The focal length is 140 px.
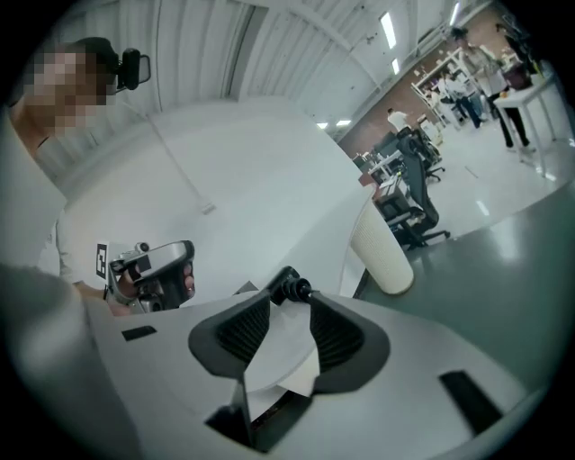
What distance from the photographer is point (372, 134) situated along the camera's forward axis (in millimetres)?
4316

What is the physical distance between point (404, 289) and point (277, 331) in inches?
38.17

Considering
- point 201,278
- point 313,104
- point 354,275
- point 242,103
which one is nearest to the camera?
point 201,278

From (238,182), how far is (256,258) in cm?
55.1

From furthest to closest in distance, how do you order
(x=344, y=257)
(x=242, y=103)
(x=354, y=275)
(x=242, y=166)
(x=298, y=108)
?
(x=298, y=108) > (x=242, y=103) > (x=354, y=275) > (x=242, y=166) > (x=344, y=257)

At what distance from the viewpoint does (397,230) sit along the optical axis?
1.100 m

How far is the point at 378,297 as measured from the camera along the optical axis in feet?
2.917

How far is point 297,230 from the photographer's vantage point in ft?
3.269

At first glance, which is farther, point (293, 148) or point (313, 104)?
point (313, 104)

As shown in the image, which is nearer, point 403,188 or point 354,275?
point 354,275

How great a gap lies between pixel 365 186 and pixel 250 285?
2.898 feet

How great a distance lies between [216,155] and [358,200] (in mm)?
1051

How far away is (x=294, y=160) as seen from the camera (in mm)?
1226

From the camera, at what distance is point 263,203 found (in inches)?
37.13

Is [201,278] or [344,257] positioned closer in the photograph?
[344,257]

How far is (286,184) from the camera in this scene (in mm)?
1090

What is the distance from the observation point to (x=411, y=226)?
3.074 feet

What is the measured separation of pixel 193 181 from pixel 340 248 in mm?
949

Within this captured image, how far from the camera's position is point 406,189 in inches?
52.22

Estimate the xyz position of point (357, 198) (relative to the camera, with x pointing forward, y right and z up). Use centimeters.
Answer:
(73.7, 41.5, 18.5)

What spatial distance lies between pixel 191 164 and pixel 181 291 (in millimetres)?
988

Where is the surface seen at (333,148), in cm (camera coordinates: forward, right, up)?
(166.2, 63.7, 112.8)

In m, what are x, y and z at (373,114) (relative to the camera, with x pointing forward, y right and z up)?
(3.824, 3.445, 4.593)
